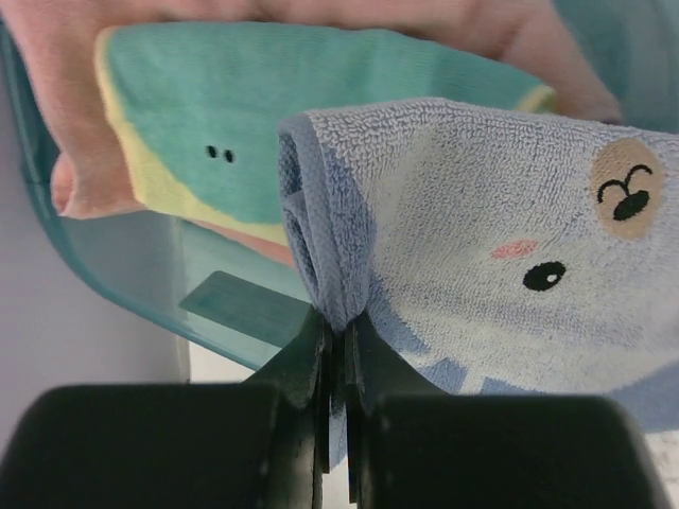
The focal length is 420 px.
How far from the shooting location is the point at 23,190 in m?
0.286

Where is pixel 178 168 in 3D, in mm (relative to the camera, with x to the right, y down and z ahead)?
(-105, -56, 262)

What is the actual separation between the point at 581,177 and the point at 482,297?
49mm

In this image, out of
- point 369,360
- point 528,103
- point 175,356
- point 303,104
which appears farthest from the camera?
point 175,356

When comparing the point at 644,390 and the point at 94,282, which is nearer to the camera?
the point at 644,390

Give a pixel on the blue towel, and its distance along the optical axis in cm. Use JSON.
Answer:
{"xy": [500, 244], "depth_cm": 13.4}

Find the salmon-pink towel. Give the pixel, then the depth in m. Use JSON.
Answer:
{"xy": [75, 95], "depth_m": 0.234}

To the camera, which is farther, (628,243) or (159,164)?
(159,164)

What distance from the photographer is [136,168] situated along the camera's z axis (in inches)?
10.49

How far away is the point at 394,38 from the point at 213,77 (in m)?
0.098

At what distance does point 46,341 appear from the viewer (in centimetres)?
33.7

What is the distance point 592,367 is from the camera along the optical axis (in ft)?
0.540

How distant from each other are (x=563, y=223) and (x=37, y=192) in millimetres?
331

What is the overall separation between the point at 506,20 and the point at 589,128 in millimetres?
79

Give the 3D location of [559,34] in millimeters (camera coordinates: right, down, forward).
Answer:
(87, -91, 168)

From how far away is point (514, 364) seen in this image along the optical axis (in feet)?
0.531

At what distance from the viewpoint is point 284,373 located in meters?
0.083

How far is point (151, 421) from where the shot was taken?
3.3 centimetres

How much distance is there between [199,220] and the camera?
280mm

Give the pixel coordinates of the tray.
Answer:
(139,281)
